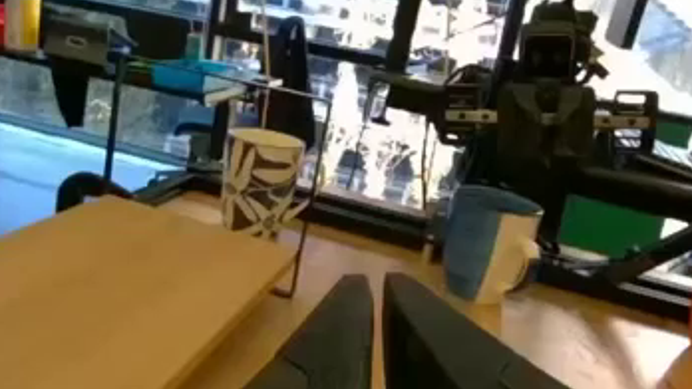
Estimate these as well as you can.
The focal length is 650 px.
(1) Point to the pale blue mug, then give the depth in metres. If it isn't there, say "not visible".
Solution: 488,243, 0.63 metres
